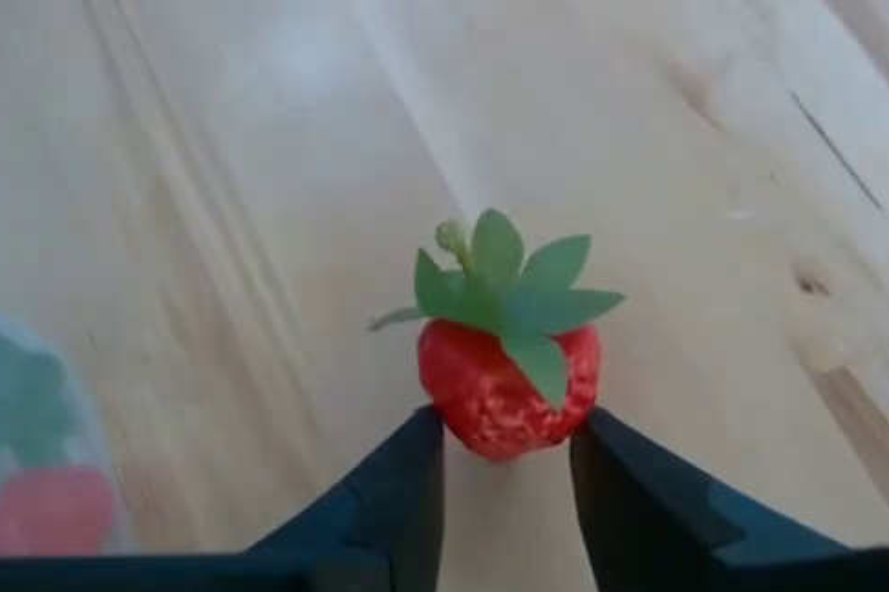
What lateral and vertical jog brings the TCP onto the line toward the small red strawberry near x=507, y=373? Just 0.2 cm to the left and 1.5 cm up.
